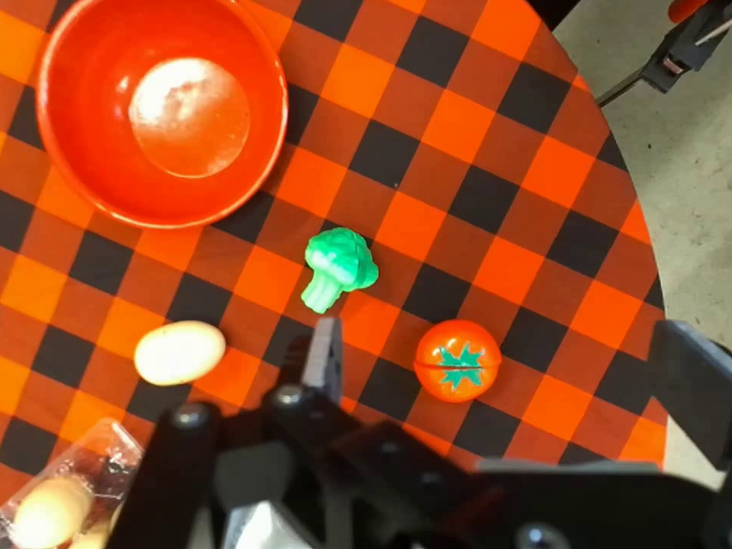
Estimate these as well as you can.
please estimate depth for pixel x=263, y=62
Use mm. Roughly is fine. Close to 387 mm.
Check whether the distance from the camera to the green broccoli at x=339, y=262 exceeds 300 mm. yes
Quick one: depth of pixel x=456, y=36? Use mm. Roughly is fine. Pixel x=456, y=36 sits about 409 mm away.
